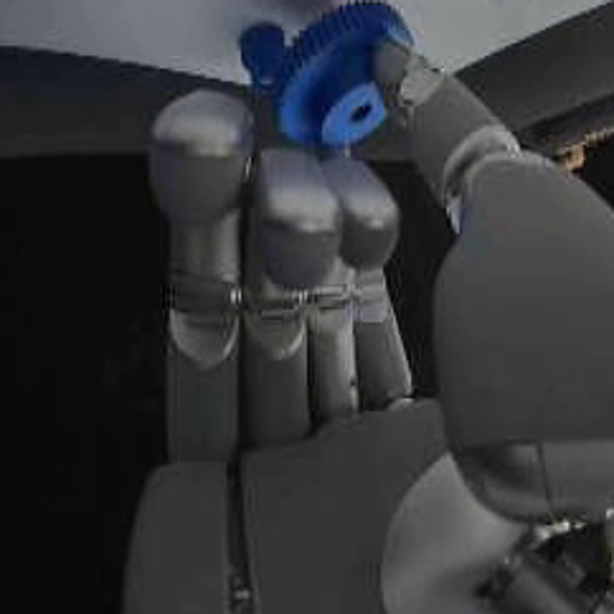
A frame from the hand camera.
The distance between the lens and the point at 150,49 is 13 cm.
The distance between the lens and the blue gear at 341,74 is 10 cm.
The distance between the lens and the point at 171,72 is 16 cm.
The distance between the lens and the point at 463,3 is 13 cm.
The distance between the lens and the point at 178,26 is 12 cm.
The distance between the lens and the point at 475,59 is 20 cm.
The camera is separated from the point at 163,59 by 14 cm.
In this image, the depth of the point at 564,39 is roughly 18 cm.
